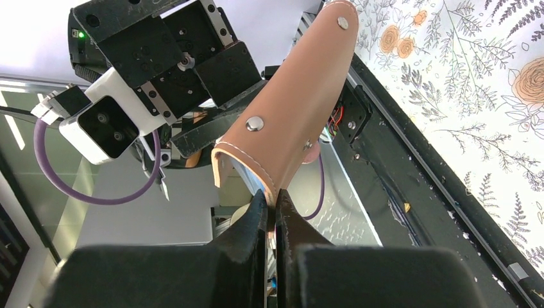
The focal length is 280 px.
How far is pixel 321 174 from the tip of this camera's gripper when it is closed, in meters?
0.428

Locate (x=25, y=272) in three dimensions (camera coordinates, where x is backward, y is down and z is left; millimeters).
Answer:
(-3128, 1312, 2839)

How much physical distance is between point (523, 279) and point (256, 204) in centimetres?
28.2

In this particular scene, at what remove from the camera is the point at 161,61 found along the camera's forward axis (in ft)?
0.664

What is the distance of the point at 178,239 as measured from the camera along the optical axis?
7.122ft

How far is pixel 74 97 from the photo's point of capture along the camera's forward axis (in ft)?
0.645

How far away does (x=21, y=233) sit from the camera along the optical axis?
126.64 inches

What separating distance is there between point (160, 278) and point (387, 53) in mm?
460

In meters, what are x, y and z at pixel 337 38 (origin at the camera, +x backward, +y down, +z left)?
(-0.137, -0.059, -0.031)

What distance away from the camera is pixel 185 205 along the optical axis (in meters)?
2.364

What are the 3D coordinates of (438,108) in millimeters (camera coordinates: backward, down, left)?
(-332, -58, -198)

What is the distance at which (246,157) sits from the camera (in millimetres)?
118

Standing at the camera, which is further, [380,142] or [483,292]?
[380,142]

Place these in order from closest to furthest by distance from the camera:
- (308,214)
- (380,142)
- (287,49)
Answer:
(380,142) < (308,214) < (287,49)

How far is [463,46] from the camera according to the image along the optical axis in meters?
0.304

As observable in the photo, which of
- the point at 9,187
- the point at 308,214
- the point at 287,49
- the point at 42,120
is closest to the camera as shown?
the point at 42,120

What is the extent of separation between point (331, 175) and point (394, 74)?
0.223 meters

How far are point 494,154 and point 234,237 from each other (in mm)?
298

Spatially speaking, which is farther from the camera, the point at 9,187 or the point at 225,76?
the point at 9,187

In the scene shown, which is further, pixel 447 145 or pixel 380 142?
pixel 380 142

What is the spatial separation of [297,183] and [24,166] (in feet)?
11.261

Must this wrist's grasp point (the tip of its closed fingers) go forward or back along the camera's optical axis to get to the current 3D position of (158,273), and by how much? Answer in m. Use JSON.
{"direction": "back", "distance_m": 0.118}

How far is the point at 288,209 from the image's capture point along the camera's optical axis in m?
0.107

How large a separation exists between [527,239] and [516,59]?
0.540 feet

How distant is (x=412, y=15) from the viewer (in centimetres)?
37.3

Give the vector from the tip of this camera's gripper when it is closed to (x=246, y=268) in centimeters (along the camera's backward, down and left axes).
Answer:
(10.4, 0.0, 0.4)

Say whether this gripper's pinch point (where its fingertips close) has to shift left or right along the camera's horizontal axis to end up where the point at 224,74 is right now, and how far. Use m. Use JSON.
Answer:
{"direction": "left", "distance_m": 0.040}
